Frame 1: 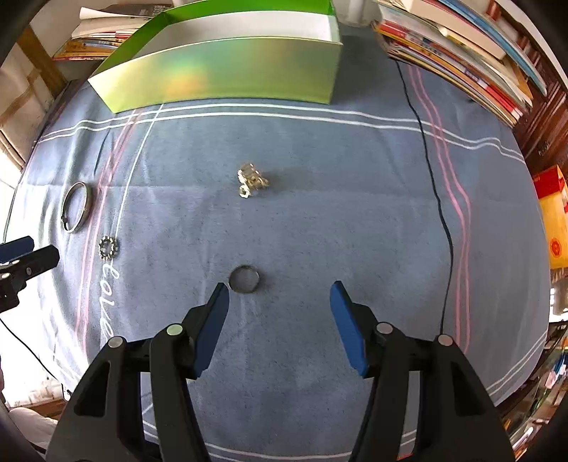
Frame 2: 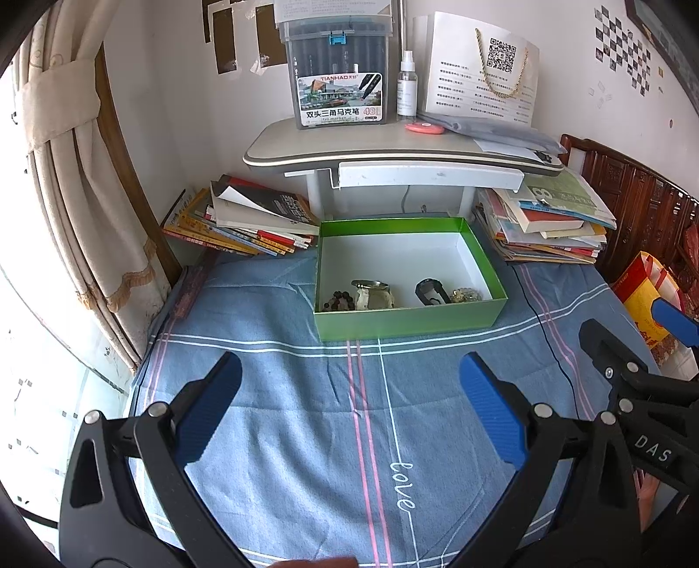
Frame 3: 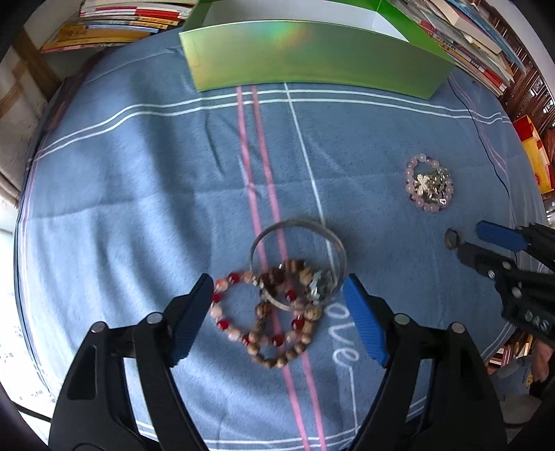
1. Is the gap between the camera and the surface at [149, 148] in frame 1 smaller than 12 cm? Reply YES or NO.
NO
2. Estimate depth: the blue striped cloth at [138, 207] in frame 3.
~14.3 cm
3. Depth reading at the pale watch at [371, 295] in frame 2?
~42.9 cm
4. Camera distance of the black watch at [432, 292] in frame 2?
~44.3 cm
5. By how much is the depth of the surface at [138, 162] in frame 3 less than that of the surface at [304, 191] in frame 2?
44.1 cm
